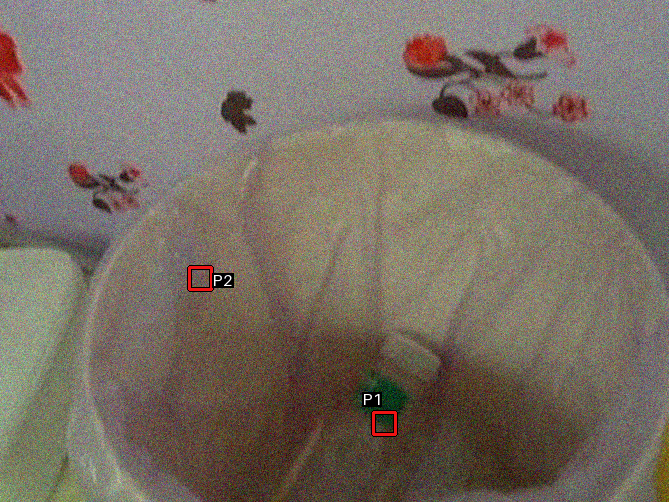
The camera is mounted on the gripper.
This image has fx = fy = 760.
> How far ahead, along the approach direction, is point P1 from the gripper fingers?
12.2 inches ahead.
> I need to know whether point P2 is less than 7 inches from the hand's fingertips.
No.
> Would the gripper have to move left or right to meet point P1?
Right, no doubt.
